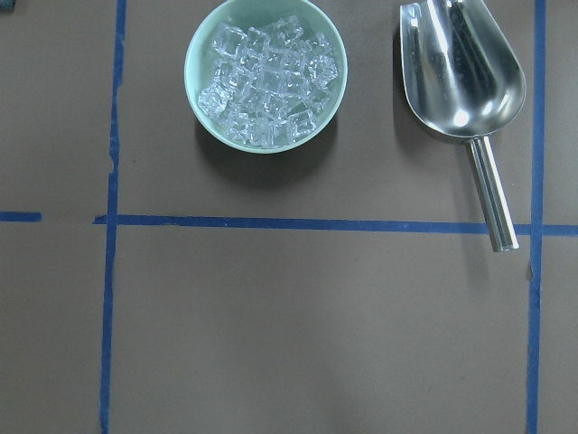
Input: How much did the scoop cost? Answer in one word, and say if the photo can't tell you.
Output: Unknown
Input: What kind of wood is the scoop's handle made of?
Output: It isn't wood; it's metal.
Input: How far back from the lens is the steel scoop @ [461, 73]? Measure in m.
Output: 0.370 m
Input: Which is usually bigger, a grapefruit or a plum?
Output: A grapefruit is usually bigger than a plum.
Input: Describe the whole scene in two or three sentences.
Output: A pale green bowl full of clear, ice-like cubes sits near the top of a grey-brown surface, with a shiny metal scoop to its right. Blue lines cross the surface, and most of the lower part is empty.
